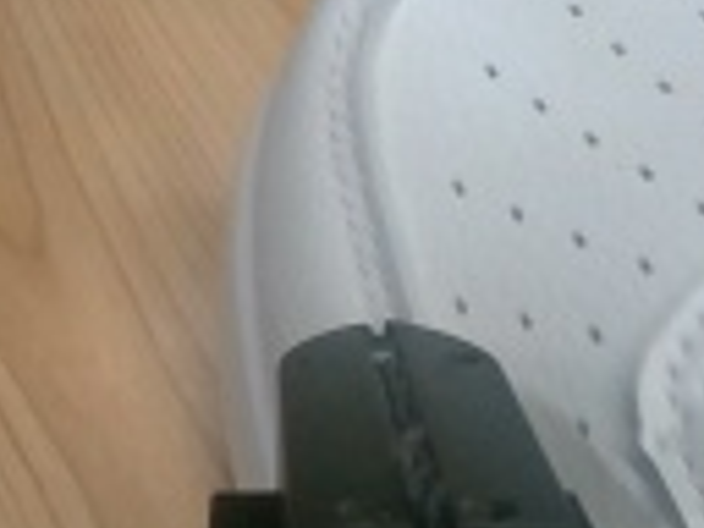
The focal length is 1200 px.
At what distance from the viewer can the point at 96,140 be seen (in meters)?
0.197

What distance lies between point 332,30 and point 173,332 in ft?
0.162

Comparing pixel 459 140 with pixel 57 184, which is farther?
pixel 57 184

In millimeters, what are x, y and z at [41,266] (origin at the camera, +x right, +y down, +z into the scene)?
(-48, 1, 183)

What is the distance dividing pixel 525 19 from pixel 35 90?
3.33 inches

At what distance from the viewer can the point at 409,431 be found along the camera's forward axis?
91mm

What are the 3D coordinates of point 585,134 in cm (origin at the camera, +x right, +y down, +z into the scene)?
(2.9, -1.6, 15.4)

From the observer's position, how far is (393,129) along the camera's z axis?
15.0cm

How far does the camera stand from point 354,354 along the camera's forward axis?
109 millimetres

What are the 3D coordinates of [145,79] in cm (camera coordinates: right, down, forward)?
(-3.5, -3.1, 20.4)

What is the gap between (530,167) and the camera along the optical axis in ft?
0.485

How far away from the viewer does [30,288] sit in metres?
0.181

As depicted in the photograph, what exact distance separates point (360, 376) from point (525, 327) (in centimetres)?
3.2

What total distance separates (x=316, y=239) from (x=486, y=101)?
0.115ft

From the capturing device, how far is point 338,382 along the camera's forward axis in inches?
3.92

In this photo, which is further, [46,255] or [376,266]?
[46,255]

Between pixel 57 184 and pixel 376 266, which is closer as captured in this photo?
pixel 376 266

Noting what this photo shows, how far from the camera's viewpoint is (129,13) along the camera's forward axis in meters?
0.212

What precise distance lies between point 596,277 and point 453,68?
42mm

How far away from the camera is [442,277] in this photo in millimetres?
132

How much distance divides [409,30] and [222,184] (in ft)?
0.141
